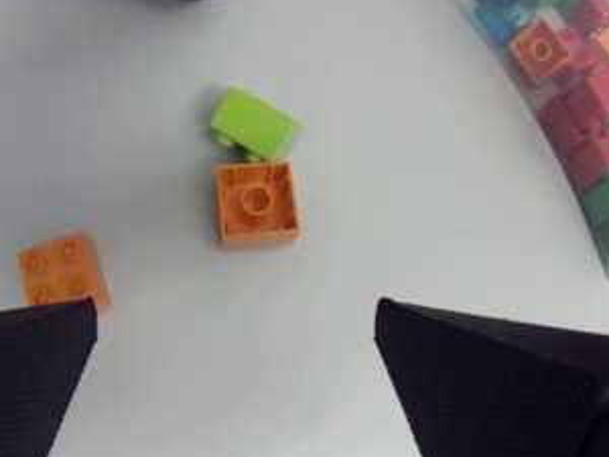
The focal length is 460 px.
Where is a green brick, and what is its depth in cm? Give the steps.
Location: (252, 126)
Endpoints: (218, 109), (289, 149)
Size in pixels = √((289 - 218)² + (149 - 109)²) = 81 px
Physical size ≈ 3.4 cm
Distance from the camera = focal length · physical size / size in pixels = 460 · 3.4 / 81 = 19.3 cm
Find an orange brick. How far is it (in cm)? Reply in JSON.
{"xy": [59, 265], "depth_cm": 17.8}
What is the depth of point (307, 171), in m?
0.22
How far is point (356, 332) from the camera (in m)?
0.19
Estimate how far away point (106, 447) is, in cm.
16.8
